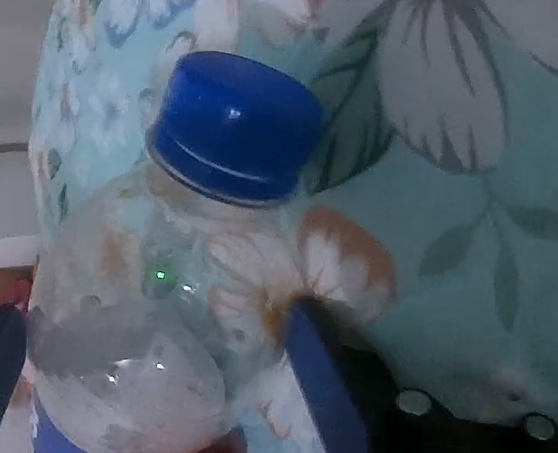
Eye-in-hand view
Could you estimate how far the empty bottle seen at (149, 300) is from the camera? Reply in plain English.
The z-distance from the camera to the empty bottle seen at (149, 300) is 100mm.

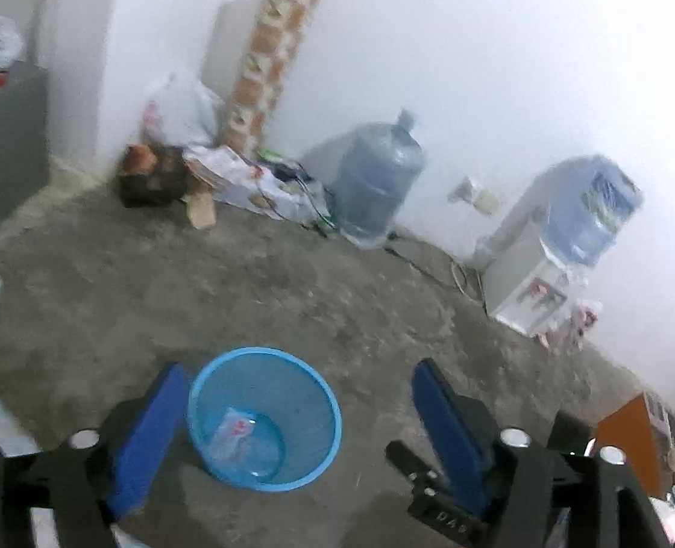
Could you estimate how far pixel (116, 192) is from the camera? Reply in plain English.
The z-distance from the camera to pixel (116, 192) is 1011mm.

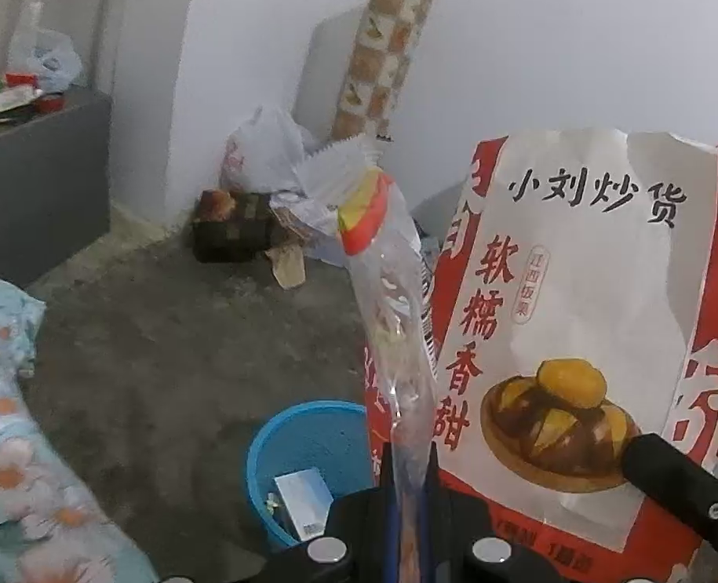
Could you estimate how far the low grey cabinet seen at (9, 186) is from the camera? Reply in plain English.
The z-distance from the camera to the low grey cabinet seen at (9, 186) is 815mm.

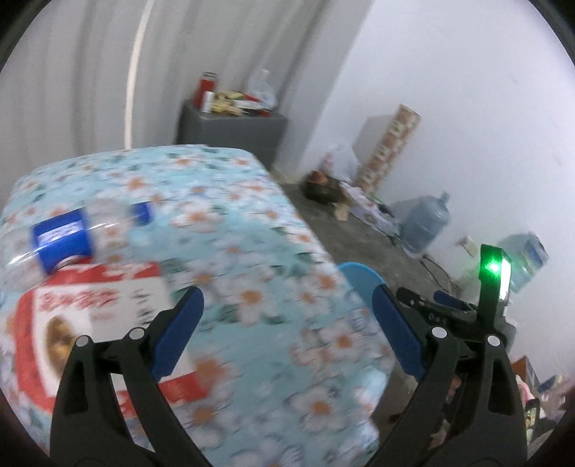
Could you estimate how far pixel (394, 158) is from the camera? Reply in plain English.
The z-distance from the camera to pixel (394, 158) is 1332mm.

